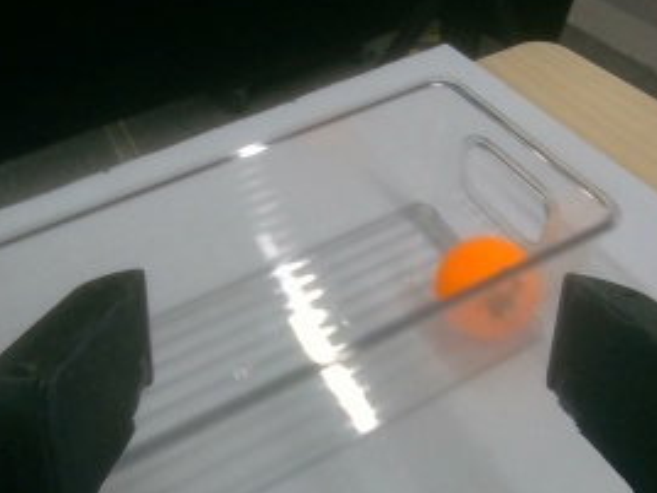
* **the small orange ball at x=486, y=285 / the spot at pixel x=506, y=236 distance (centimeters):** 8.1
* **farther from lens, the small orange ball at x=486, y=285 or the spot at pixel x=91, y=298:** small orange ball at x=486, y=285
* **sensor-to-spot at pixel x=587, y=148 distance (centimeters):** 31.2
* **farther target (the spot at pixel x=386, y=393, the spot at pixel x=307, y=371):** spot at pixel x=386, y=393
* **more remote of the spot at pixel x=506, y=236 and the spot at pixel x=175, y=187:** spot at pixel x=506, y=236
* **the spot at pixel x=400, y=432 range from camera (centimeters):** 20.8
